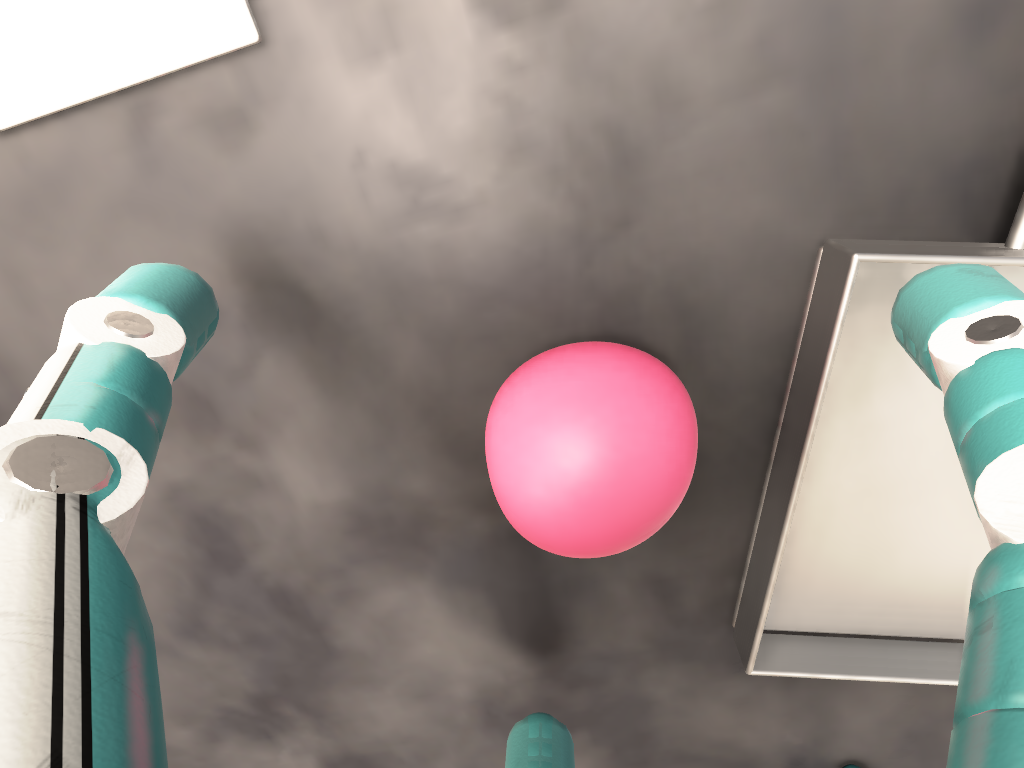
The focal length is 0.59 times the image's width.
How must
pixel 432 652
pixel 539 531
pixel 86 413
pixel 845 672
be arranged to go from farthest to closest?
1. pixel 432 652
2. pixel 845 672
3. pixel 539 531
4. pixel 86 413

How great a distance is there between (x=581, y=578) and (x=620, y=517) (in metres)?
0.075

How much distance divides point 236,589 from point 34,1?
162mm

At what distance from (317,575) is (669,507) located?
12.0 cm

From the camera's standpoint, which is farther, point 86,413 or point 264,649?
point 264,649

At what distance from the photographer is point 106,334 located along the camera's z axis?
9.0cm

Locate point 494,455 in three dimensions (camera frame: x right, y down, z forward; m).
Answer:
(-0.004, 0.016, 0.133)

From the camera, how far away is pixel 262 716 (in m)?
0.224

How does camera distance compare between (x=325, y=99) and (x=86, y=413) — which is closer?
(x=86, y=413)

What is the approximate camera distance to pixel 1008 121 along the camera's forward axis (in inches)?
5.13

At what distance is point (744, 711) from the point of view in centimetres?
21.1

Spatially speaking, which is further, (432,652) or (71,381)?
(432,652)

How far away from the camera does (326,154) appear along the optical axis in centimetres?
14.0

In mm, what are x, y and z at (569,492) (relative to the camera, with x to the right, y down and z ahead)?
(11, 21, 121)

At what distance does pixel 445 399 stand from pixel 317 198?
0.059 metres

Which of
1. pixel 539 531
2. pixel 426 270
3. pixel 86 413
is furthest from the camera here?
pixel 426 270

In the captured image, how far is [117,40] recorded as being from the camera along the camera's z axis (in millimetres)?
129

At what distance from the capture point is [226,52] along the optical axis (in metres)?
0.130

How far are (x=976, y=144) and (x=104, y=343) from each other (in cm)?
17.1

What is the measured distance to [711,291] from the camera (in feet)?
0.489

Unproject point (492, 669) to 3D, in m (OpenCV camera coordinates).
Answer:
(-0.007, 0.097, 0.208)

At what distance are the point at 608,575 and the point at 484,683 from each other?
6.3 cm

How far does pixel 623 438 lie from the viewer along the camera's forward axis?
0.122 m
